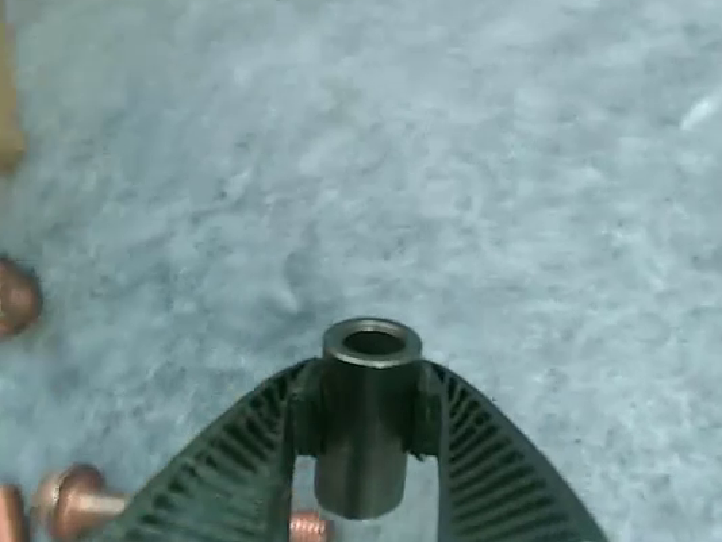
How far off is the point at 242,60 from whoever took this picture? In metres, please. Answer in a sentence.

The point at 242,60 appears at a camera distance of 0.166 m.

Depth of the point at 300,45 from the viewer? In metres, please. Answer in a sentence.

The distance between the lens and the point at 300,45 is 0.162 m.

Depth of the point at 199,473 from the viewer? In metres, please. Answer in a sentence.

The camera is separated from the point at 199,473 by 0.091 m.

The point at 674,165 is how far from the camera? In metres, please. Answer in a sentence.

The distance between the lens and the point at 674,165 is 0.136 m.

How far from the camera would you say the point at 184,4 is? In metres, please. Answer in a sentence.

The distance between the lens and the point at 184,4 is 0.172 m.

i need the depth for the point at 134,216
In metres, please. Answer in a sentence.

The depth of the point at 134,216 is 0.171 m.

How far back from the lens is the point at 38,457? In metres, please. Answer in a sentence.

Seen from the camera, the point at 38,457 lies at a depth of 0.174 m.

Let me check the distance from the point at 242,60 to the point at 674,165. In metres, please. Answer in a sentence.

The point at 674,165 lies at a distance from the point at 242,60 of about 0.113 m.

